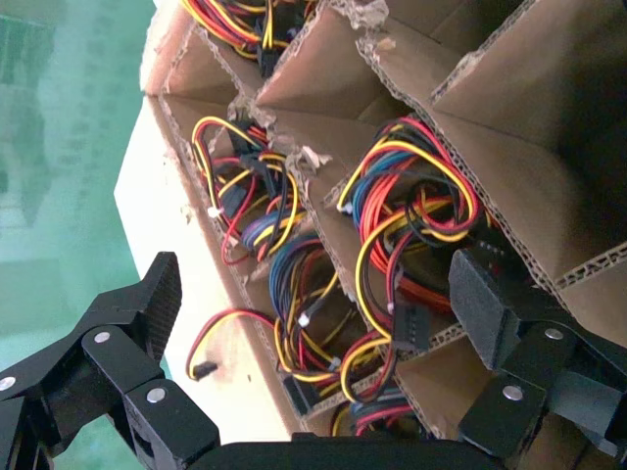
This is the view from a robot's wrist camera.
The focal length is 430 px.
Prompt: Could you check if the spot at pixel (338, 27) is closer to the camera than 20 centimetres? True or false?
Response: False

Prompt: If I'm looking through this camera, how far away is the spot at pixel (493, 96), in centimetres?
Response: 21.8 centimetres

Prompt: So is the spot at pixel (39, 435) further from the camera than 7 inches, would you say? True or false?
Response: False

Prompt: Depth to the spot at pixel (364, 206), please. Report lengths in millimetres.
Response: 209 millimetres

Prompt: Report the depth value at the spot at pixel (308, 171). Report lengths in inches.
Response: 10.1 inches

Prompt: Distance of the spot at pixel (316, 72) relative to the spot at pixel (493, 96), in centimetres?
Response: 10.6 centimetres

